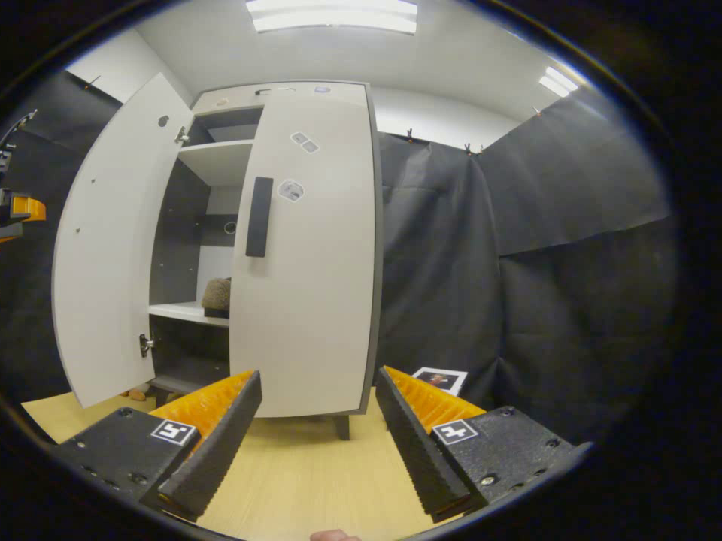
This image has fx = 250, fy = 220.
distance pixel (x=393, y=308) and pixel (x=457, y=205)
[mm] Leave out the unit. 406
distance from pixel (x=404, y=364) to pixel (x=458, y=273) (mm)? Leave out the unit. 348
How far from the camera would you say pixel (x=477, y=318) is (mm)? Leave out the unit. 714
